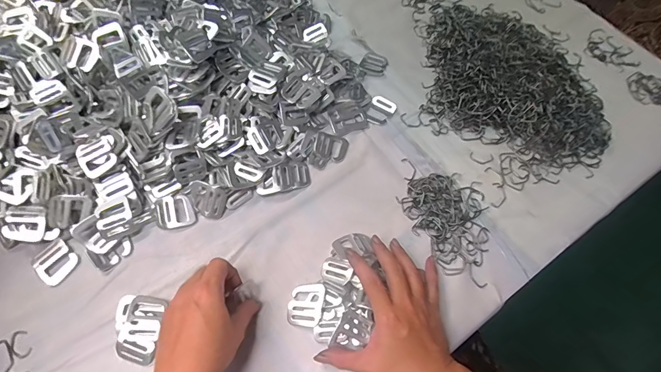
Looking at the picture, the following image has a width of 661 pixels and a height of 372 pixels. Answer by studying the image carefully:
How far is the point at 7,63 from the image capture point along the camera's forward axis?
1.524 feet

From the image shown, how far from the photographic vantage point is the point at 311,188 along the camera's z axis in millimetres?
474

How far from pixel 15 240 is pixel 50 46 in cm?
24.5

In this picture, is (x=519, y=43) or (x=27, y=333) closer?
(x=27, y=333)

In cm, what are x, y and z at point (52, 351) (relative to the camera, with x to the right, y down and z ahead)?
(-28.7, 17.1, 37.7)

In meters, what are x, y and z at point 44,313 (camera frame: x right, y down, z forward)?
(-0.307, 0.137, 0.394)

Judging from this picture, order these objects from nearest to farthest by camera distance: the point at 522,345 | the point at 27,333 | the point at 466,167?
the point at 27,333
the point at 466,167
the point at 522,345

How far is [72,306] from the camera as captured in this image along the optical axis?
398mm

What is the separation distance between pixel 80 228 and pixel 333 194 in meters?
0.298

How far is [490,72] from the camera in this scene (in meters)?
0.525

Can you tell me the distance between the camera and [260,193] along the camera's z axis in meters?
0.461

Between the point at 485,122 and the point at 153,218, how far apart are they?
1.503ft

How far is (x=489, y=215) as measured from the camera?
0.462m

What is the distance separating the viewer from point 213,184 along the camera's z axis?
1.479 ft

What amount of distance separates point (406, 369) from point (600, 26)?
0.658m

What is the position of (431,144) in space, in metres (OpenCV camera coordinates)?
(0.140, -0.057, 0.508)

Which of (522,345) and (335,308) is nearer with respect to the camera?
(335,308)

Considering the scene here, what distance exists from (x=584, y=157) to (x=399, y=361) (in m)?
0.391

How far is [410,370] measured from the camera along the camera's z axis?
34.7 cm

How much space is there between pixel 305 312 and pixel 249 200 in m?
0.154

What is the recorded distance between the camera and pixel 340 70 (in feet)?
1.745

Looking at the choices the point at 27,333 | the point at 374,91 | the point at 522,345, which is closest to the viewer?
the point at 27,333
